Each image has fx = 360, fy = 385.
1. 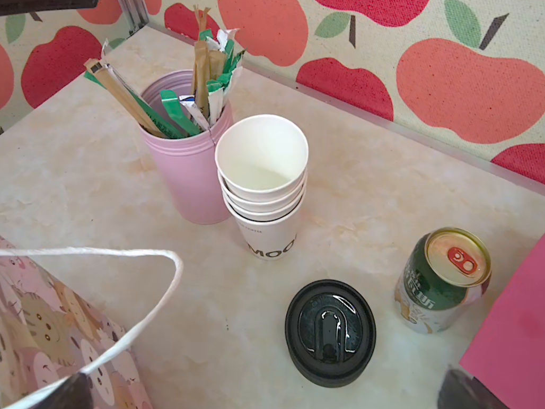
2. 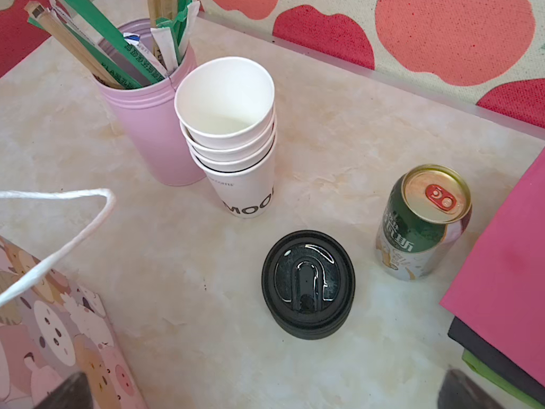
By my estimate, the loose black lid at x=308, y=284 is 0.325 metres from the camera.
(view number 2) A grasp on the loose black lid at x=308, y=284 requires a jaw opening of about 0.087 metres.
